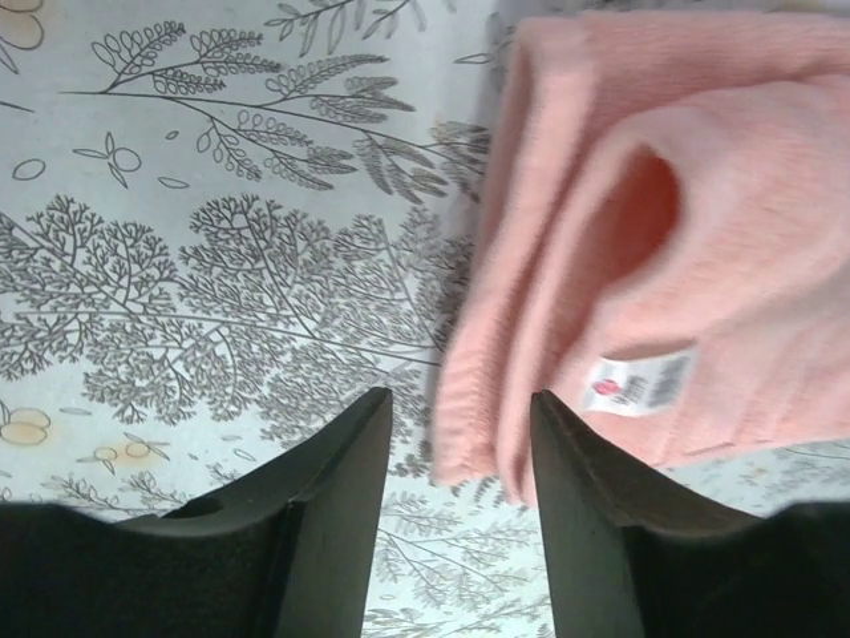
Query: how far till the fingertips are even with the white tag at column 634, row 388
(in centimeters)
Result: Roughly 3.5 cm ahead of the tips.
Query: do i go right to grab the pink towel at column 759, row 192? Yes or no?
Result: Yes.
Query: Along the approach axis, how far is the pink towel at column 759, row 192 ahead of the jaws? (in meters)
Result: Around 0.045 m to go.
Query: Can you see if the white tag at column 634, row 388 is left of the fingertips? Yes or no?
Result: No.
